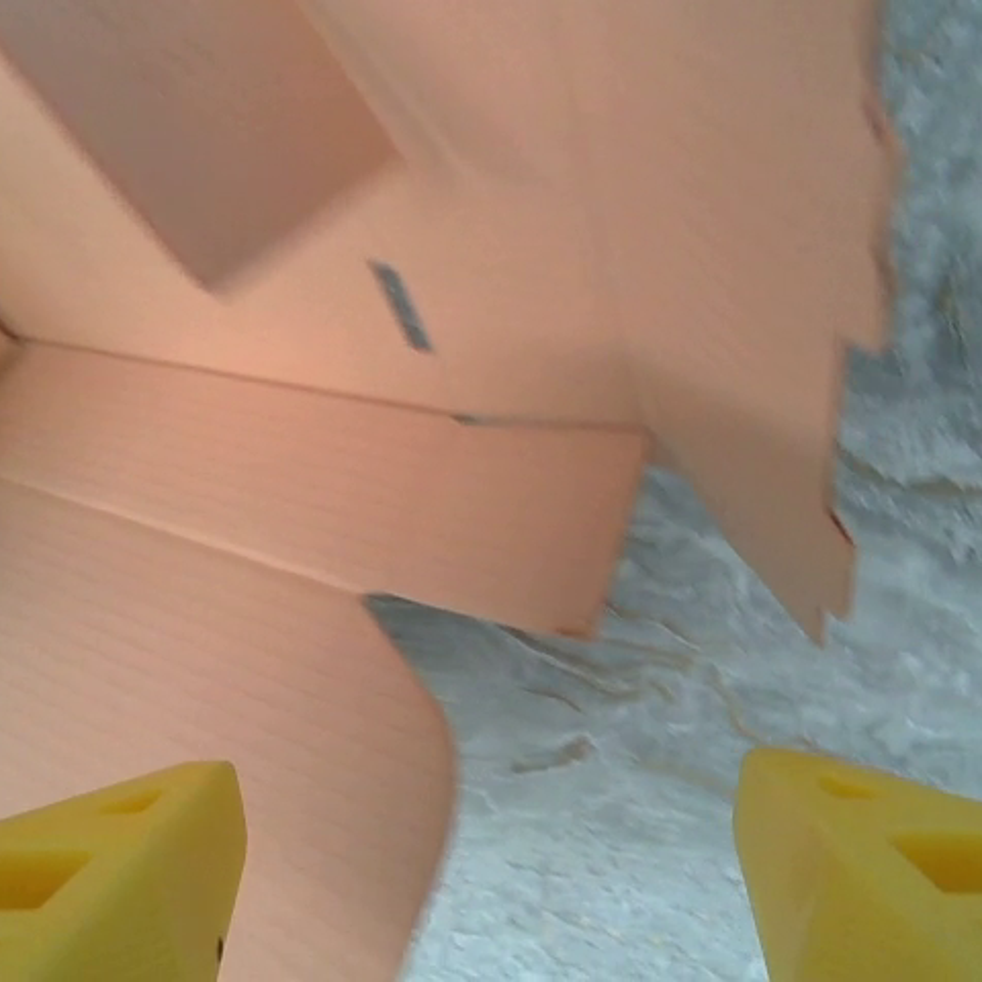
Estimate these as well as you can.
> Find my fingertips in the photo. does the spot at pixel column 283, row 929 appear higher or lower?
lower
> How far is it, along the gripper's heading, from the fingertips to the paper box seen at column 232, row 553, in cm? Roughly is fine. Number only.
7
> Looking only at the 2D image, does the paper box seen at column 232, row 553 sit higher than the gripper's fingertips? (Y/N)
Y
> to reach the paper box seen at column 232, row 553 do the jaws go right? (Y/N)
N
